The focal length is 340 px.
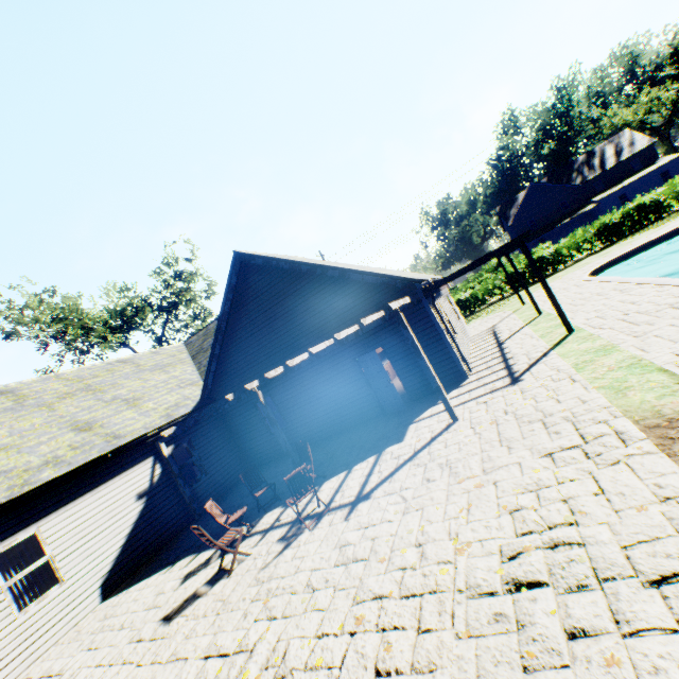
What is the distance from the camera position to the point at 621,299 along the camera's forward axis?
34.0ft

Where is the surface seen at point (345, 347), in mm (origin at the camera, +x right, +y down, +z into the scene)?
(210, 286, 12195)

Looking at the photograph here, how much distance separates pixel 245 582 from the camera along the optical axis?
604 cm

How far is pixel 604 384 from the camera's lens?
610 centimetres

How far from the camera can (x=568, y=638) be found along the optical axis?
268cm

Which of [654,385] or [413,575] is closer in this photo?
[413,575]

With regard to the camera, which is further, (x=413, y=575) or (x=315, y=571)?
(x=315, y=571)

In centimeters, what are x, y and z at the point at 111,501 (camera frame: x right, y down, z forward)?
(-675, 480, 1007)

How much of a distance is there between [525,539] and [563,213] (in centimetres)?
6490

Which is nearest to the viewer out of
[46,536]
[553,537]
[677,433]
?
[553,537]

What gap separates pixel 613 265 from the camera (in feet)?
58.4

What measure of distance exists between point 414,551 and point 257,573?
327 cm

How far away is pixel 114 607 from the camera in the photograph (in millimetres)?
8125

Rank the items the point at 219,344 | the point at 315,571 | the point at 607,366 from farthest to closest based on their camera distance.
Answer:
the point at 219,344, the point at 607,366, the point at 315,571

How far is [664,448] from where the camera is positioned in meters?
4.00

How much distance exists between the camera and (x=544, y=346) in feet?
32.5

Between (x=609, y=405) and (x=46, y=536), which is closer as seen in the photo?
(x=609, y=405)

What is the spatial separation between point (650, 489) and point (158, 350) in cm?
2115

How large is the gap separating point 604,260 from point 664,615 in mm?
21404

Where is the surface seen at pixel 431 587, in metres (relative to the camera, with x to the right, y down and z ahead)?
(1.04, 2.80, 3.84)

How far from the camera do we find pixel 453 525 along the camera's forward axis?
462 cm

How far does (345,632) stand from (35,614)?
864 cm

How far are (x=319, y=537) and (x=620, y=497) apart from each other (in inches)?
183
